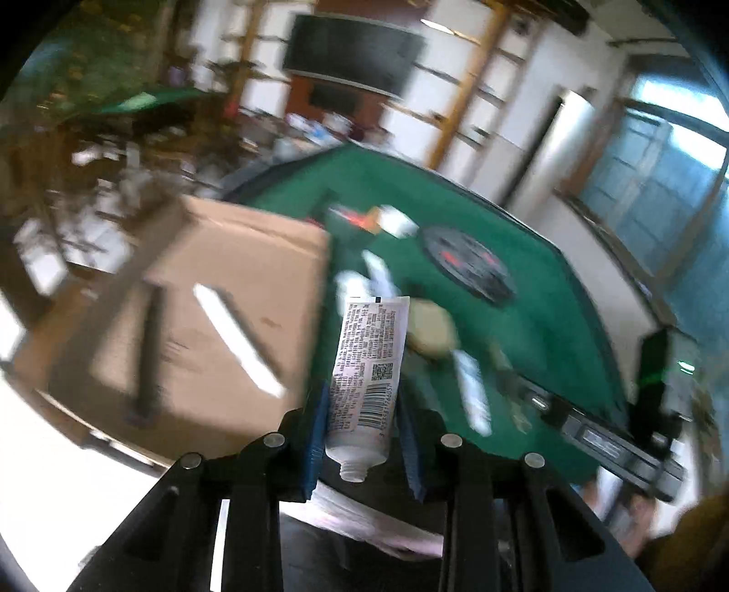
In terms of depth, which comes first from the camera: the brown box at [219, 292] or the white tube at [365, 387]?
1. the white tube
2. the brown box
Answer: 1
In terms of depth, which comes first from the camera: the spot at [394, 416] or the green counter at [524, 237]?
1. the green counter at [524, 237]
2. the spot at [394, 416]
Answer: 2
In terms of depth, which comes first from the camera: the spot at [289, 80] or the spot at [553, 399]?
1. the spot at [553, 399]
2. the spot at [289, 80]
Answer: 1
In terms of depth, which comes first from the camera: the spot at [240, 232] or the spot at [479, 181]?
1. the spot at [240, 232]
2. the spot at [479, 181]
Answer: 1
